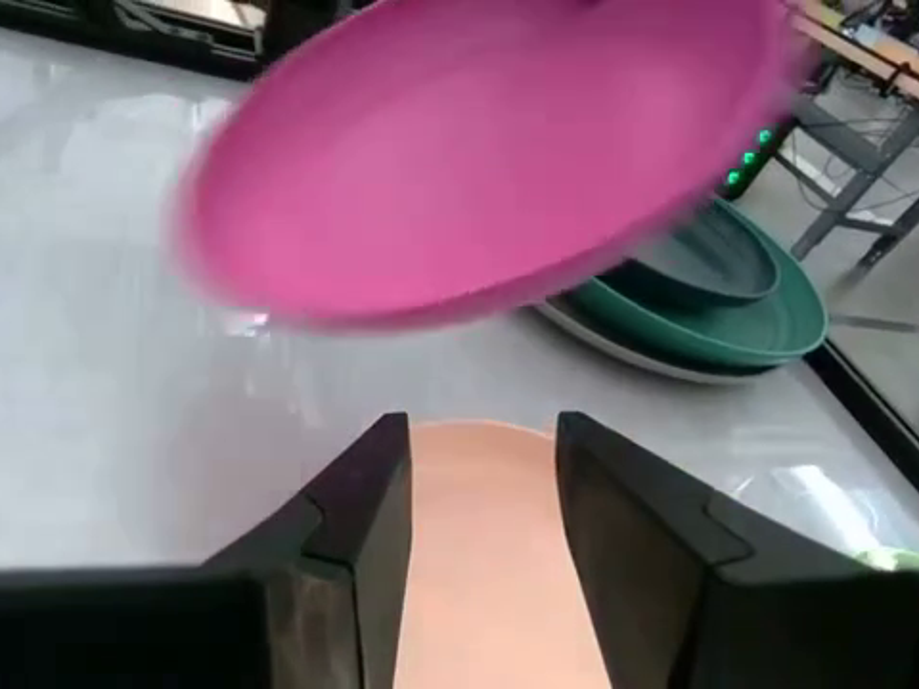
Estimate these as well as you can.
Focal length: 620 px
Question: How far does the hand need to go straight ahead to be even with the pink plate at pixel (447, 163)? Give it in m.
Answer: approximately 0.121 m

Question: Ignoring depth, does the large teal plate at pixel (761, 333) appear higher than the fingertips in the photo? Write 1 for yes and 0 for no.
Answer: 1

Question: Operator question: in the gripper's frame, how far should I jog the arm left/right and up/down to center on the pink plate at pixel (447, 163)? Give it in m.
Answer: 0.002 m left, then 0.040 m up

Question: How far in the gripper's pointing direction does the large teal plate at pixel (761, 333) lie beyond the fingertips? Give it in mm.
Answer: approximately 289 mm

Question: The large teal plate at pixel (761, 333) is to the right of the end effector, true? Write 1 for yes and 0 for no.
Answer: 1

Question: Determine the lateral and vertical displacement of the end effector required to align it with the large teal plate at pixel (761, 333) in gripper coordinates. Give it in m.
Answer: 0.214 m right, then 0.080 m down

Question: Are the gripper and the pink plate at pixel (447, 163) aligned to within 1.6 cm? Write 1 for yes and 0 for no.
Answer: 0

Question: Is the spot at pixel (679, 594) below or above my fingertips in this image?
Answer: below

